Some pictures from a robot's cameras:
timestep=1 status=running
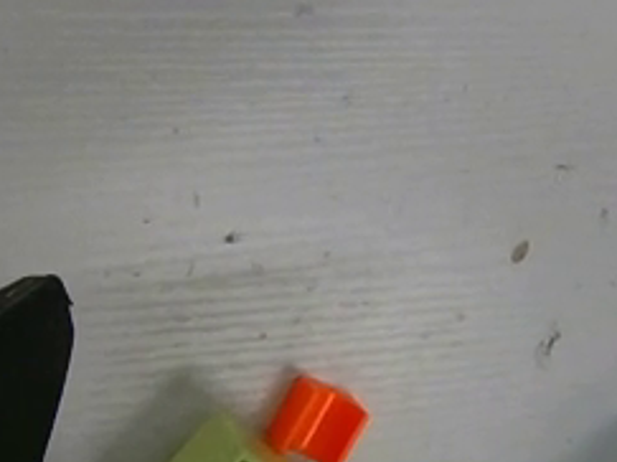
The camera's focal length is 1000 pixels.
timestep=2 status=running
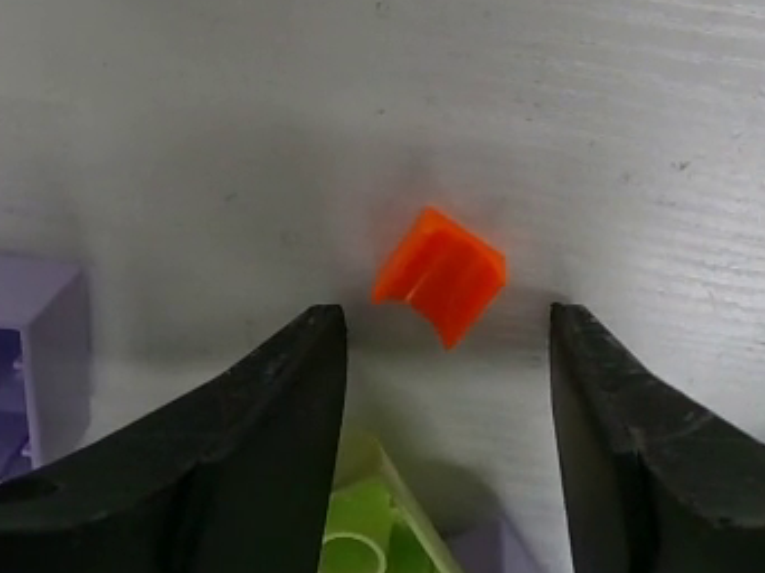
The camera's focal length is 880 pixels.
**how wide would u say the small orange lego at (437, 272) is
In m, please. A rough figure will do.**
0.02 meters

